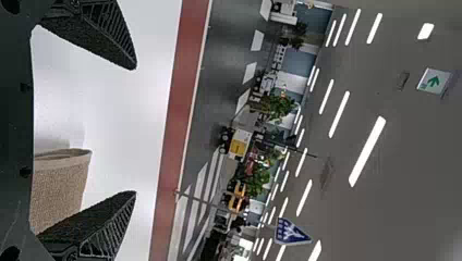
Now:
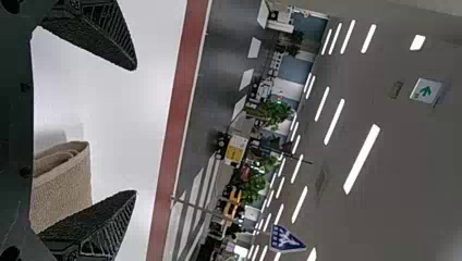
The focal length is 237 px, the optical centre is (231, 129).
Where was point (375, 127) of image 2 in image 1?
[380, 119]
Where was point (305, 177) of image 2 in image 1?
[309, 171]
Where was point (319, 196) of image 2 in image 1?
[324, 187]
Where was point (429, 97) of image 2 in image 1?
[437, 88]
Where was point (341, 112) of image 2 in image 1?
[346, 105]
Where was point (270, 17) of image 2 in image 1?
[273, 9]
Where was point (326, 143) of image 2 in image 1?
[330, 135]
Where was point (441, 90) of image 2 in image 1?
[449, 82]
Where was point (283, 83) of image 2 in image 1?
[287, 76]
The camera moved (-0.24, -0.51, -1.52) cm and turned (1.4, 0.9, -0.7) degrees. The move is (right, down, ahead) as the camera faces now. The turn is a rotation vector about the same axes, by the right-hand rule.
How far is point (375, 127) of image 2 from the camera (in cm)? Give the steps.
In image 1: (380, 119)
Lens distortion: small
With the camera's turn undone = (380, 119) rotated by (-1.4, -0.9, 0.7) degrees = (375, 127)
Parallax in x = 375 - 375 = 0 px, too small to triangulate
Depth by eye ~ 371.0 cm
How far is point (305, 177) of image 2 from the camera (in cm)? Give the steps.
In image 1: (309, 171)
Lens distortion: small
With the camera's turn undone = (309, 171) rotated by (-1.4, -0.9, 0.7) degrees = (305, 178)
Parallax in y = 178 - 177 = 1 px, too small to triangulate
Depth by eye ~ 732.7 cm
